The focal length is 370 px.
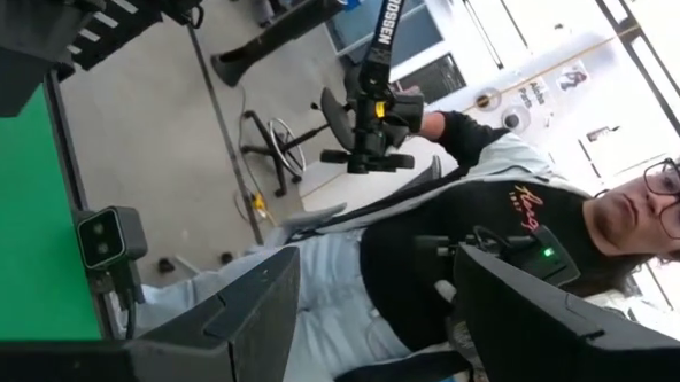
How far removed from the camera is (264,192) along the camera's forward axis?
2167mm

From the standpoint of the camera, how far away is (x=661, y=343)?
0.053 m

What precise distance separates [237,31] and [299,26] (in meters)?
0.680

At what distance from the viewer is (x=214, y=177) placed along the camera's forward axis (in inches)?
72.01

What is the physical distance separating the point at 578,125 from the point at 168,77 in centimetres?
230.7

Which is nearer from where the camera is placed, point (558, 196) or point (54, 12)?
point (54, 12)

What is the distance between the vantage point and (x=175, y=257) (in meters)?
1.390

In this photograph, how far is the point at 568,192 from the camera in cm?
60.5

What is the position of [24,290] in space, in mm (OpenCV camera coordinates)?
(-228, 72, 265)

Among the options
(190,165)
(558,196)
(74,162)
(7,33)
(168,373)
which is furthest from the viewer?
(190,165)

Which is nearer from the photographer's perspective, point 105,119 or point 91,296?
point 91,296

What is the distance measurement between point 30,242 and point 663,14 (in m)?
2.784

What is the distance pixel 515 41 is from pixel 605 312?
402.0 centimetres

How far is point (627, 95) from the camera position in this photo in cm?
210.7

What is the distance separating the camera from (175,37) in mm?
2093

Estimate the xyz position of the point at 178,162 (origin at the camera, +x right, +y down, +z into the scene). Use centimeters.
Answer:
(-71.8, -12.7, 165.6)

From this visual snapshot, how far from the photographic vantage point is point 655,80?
196.1 cm

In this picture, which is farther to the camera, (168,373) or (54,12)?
(54,12)

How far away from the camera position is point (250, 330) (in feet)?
0.209

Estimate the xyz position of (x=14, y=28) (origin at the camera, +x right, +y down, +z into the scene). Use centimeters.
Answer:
(-15.4, -7.7, 17.7)

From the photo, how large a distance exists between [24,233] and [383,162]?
1.483 feet

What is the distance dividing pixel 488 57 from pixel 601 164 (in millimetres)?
1821

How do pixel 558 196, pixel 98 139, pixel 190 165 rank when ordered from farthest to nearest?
pixel 190 165, pixel 98 139, pixel 558 196
